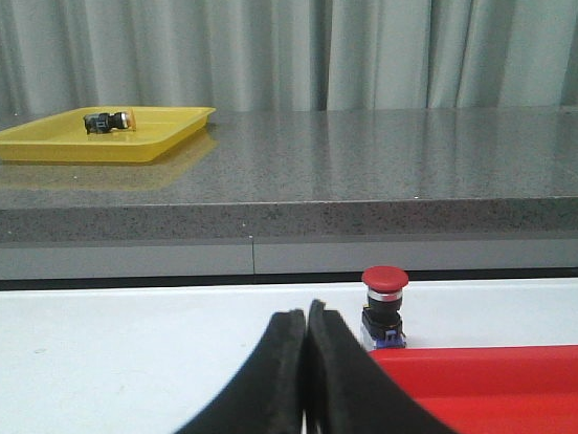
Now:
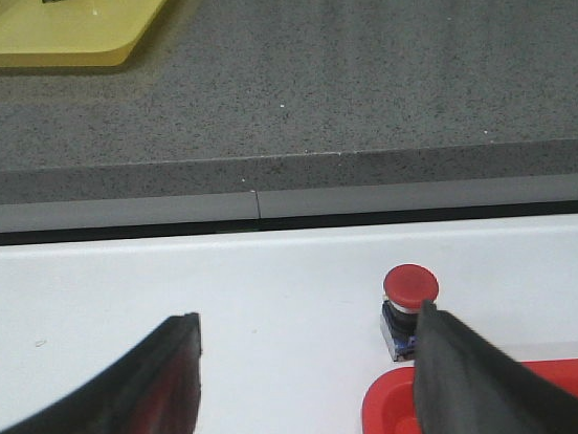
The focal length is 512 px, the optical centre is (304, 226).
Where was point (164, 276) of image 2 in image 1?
[163, 309]
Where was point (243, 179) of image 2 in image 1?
[244, 224]
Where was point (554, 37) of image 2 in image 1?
[497, 155]
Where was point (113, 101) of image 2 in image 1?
[140, 177]
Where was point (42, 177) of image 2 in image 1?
[73, 215]
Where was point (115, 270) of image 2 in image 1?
[118, 305]
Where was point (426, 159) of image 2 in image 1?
[397, 211]
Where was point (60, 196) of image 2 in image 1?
[83, 235]
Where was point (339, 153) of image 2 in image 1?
[326, 202]
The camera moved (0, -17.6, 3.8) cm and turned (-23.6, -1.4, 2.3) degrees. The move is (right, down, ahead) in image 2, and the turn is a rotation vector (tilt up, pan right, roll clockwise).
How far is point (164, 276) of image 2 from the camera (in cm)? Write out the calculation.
Same point in image 1: (163, 309)
Lens distortion: small
With the camera's turn undone = (163, 309) rotated by (23.6, 1.4, -2.3) degrees = (173, 100)
Parallax in y = 100 − 276 = -176 px
Pixels from centre = 100 − 226 = -126 px
Depth = (focal length × move down − pixels from centre × move ahead) ÷ parallax = (512 × (-17.6) − (-126) × 3.8) ÷ (-176) = (-9011.2 − (-478.8)) ÷ (-176) = -8532.4 ÷ (-176) = 48.5 cm
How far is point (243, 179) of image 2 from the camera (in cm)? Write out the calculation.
Same point in image 1: (244, 224)
Lens distortion: small
With the camera's turn undone = (244, 224) rotated by (23.6, 1.4, -2.3) degrees = (247, 3)
Parallax in y = 3 − 179 = -176 px
Pixels from centre = 3 − 226 = -223 px
Depth = (focal length × move down − pixels from centre × move ahead) ÷ parallax = (512 × (-17.6) − (-223) × 3.8) ÷ (-176) = (-9011.2 − (-847.4)) ÷ (-176) = -8163.8 ÷ (-176) = 46.4 cm
